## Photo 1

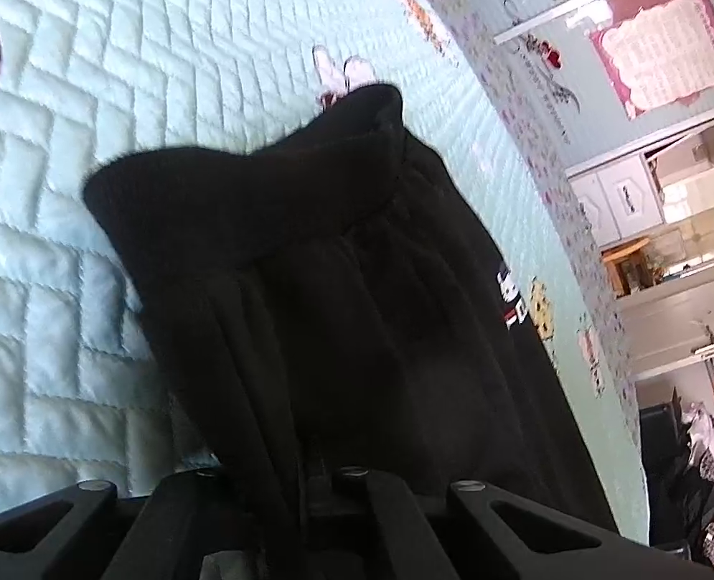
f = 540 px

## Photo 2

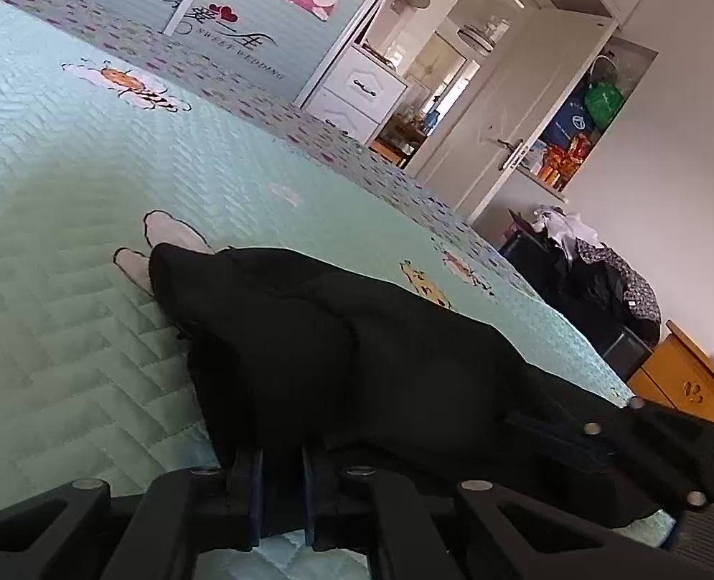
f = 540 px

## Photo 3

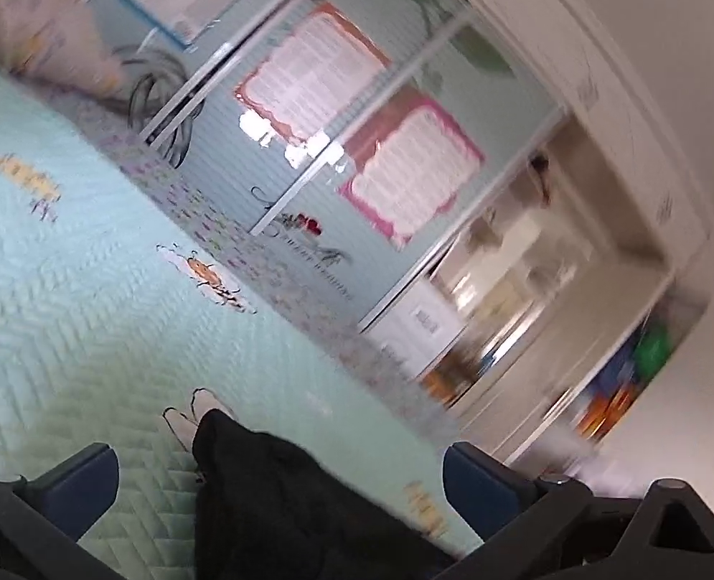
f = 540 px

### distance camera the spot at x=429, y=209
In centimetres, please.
It's roughly 258.4 centimetres from the lens.

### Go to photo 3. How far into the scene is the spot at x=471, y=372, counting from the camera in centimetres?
Looks like 353.9 centimetres.

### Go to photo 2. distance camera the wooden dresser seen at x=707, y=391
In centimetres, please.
It's about 140.5 centimetres away.

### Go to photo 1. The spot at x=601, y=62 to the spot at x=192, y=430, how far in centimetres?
Somewhere around 247.9 centimetres.

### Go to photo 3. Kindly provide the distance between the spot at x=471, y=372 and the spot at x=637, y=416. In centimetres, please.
They're about 121.3 centimetres apart.

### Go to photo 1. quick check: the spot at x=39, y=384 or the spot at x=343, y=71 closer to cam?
The spot at x=39, y=384 is nearer the lens.

